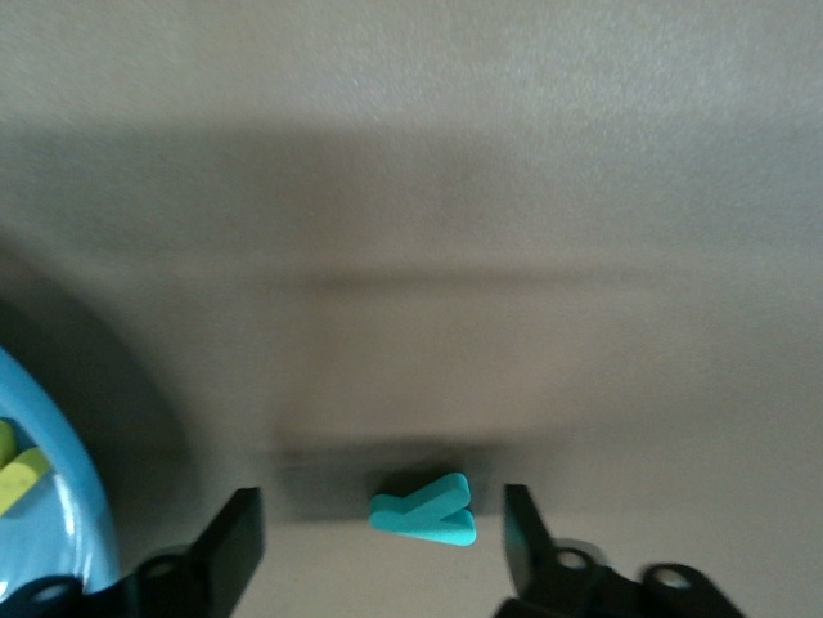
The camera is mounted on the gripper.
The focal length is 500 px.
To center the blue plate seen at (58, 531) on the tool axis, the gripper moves 10.1 centimeters left and 0.4 centimeters down.
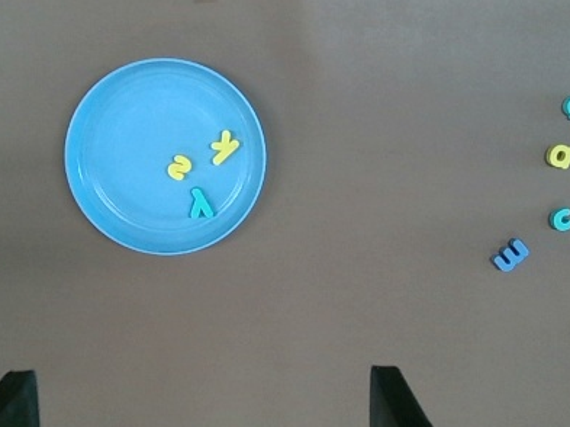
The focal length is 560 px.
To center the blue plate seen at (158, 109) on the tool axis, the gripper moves 7.5 centimeters left and 8.3 centimeters up.
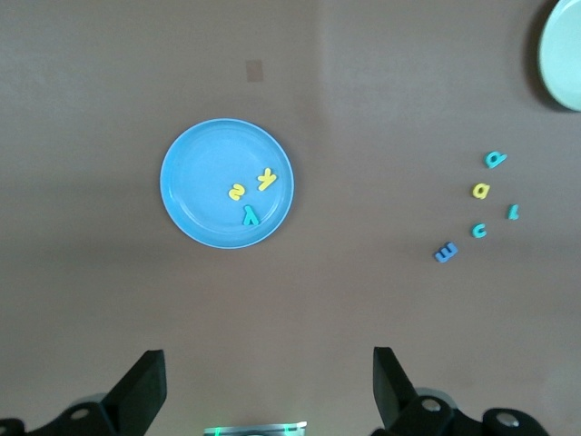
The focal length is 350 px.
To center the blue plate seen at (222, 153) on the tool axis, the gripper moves 9.8 centimeters left and 13.3 centimeters up.
